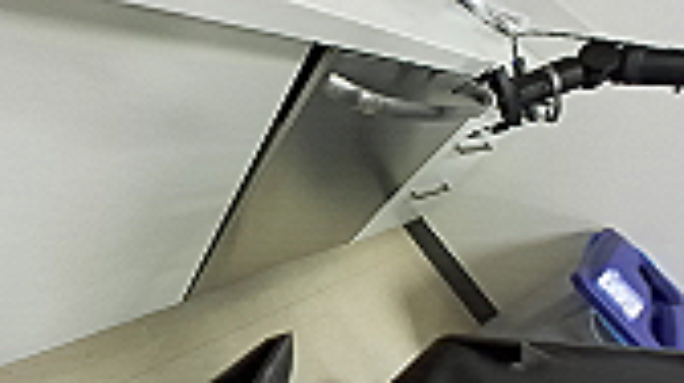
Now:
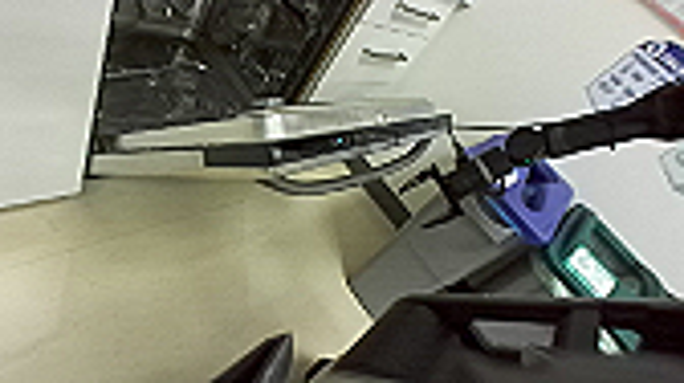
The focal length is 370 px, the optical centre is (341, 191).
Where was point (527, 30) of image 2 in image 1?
hidden
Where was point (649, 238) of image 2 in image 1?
out of view
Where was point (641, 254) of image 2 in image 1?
out of view
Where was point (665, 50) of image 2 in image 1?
out of view
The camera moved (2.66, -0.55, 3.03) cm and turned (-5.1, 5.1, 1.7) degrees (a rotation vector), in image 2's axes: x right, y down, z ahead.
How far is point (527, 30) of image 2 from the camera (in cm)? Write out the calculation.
In image 1: hidden, so can't triangulate
Estimated depth ≈ 121.8 cm
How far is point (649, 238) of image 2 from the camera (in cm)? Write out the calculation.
In image 1: out of view, so can't triangulate
Estimated depth ≈ 118.7 cm
